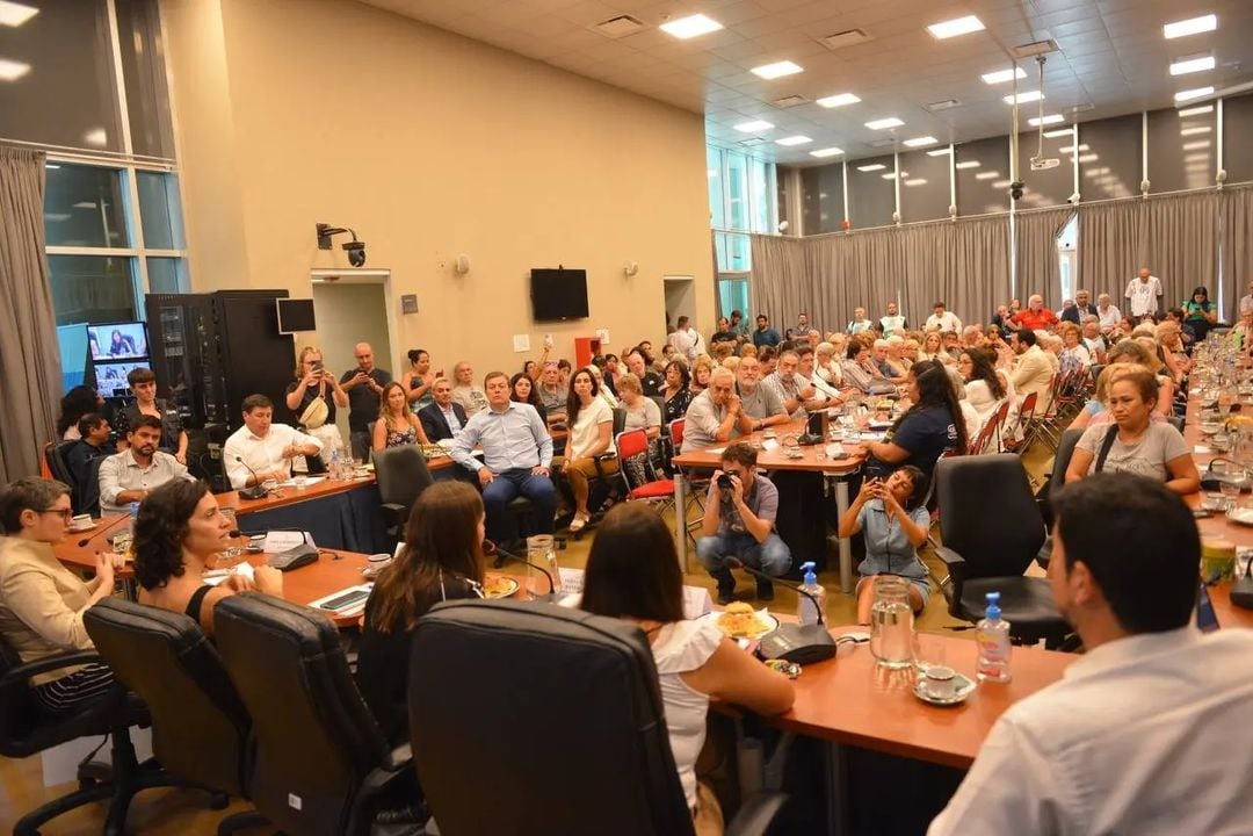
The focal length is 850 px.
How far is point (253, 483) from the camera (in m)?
5.07
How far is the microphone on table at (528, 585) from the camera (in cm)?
289.3
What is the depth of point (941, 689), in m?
2.03
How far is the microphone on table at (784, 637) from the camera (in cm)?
231.8
